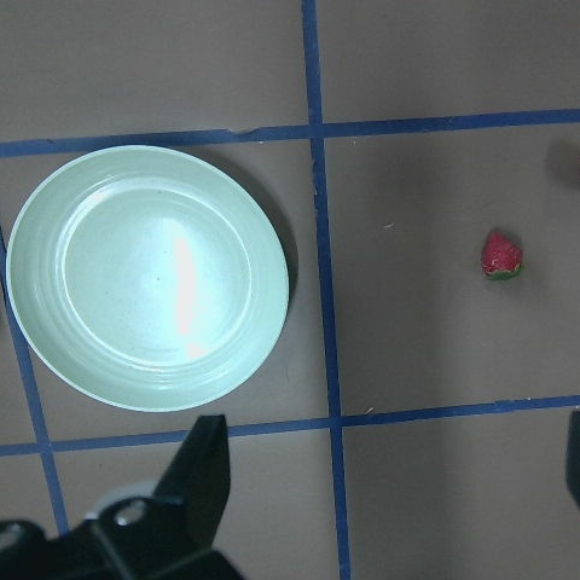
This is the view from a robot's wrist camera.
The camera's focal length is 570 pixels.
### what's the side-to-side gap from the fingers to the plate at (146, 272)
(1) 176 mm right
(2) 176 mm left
(2) 176 mm left

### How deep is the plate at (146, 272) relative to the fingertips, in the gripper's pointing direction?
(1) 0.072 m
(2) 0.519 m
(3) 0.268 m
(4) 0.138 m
(3) 0.268 m

